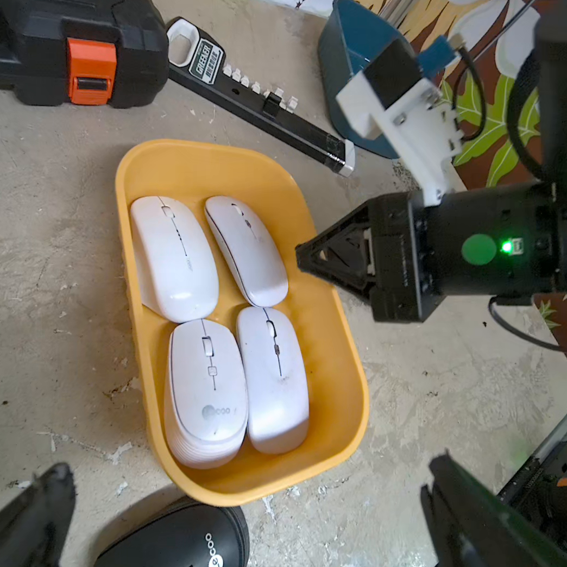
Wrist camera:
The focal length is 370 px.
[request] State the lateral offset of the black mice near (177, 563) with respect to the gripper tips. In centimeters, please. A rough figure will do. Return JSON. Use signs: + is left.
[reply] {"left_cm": 5}
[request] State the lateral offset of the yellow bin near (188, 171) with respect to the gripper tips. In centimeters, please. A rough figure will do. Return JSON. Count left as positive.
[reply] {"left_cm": 6}
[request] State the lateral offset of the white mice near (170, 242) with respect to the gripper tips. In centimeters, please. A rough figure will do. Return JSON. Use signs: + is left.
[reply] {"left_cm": 7}
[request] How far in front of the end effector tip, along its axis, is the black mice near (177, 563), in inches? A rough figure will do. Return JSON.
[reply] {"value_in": 2}
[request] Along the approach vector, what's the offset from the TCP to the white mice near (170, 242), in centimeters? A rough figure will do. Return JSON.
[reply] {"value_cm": 20}
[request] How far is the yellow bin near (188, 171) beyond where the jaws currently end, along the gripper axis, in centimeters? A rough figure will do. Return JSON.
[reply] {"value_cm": 26}
